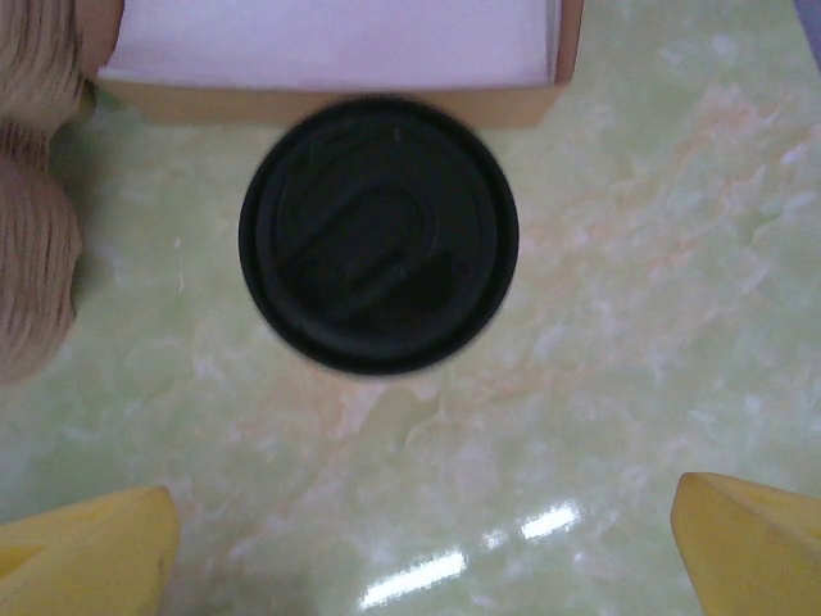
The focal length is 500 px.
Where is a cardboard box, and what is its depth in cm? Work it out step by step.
Position in the image: (203, 93)
Edges: (109, 63), (574, 63)
Size in pixels = 574 - 109 = 465 px
Real size ≈ 20.7 cm
Depth = focal length * real size / size in pixels = 500 * 20.7 / 465 = 22.3 cm
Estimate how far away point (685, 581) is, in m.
0.276
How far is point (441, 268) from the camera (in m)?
0.146
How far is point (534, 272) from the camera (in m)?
0.271
